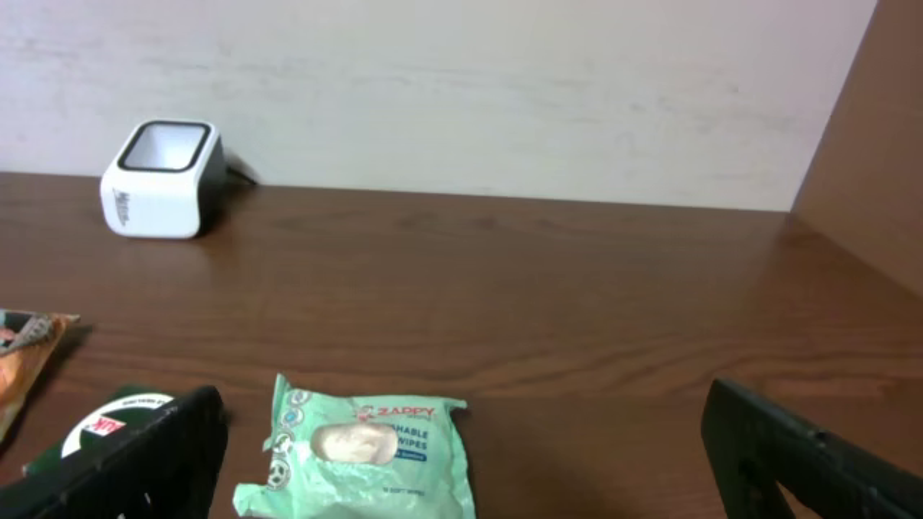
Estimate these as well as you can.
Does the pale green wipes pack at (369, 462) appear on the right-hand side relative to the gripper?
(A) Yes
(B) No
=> B
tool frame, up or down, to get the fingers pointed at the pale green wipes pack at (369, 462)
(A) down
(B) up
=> A
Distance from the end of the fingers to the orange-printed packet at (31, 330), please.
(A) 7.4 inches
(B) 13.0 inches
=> B
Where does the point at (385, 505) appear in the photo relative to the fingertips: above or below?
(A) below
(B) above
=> A
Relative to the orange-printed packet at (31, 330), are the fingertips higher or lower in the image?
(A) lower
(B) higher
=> A
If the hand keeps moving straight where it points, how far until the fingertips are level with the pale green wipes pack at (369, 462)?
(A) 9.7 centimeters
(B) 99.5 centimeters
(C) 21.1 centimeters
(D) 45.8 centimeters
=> A
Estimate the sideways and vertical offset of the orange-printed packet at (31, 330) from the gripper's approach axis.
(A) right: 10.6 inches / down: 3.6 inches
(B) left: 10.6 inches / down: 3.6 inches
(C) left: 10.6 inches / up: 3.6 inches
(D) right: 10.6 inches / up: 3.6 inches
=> B
